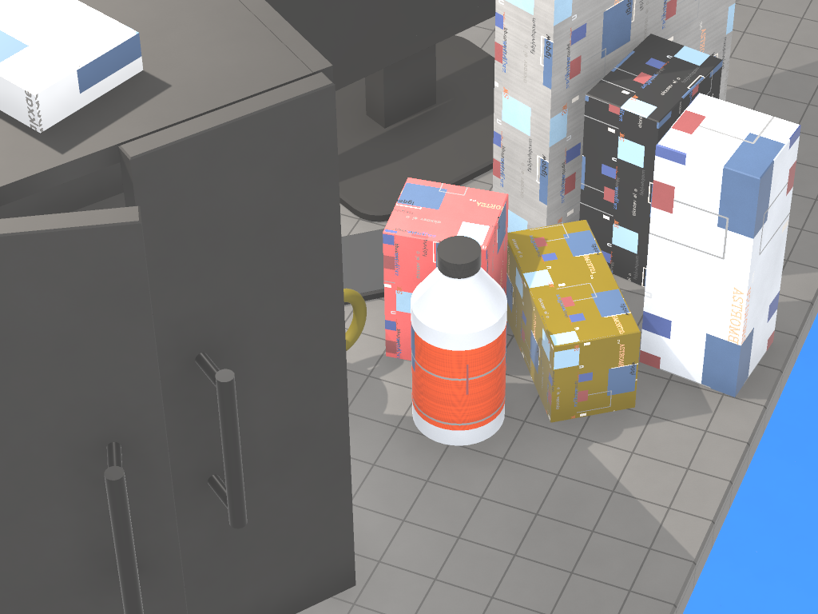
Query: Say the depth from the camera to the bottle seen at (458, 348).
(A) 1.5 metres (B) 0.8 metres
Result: (A) 1.5 metres
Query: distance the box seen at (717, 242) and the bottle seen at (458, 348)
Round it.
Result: 0.2 metres
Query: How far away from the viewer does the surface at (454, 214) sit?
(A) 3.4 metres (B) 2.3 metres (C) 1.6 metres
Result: (C) 1.6 metres
